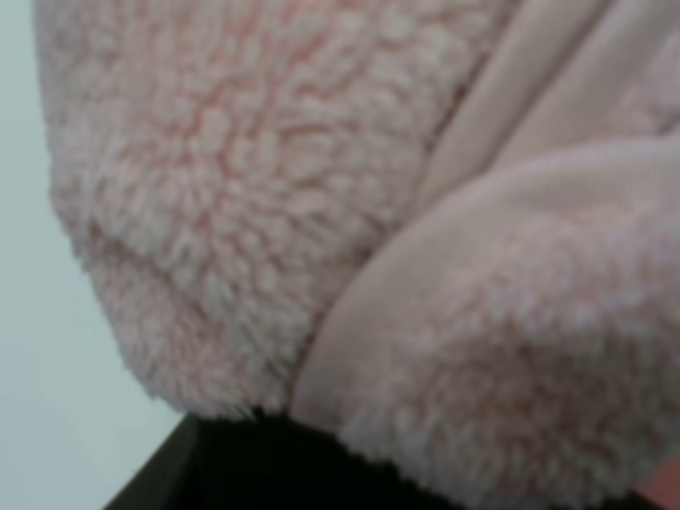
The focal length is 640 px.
Guess how far the point at [45, 299] is from the lens. Use centimeters.
24.9

Is the point at [21, 426] less than 10cm away from where the picture was taken? Answer yes or no.
No

What is the distance between the camera and the point at [28, 347] in centimeters?
25.2

Let me know the depth of the point at [18, 305]. Use centimeters.
25.4

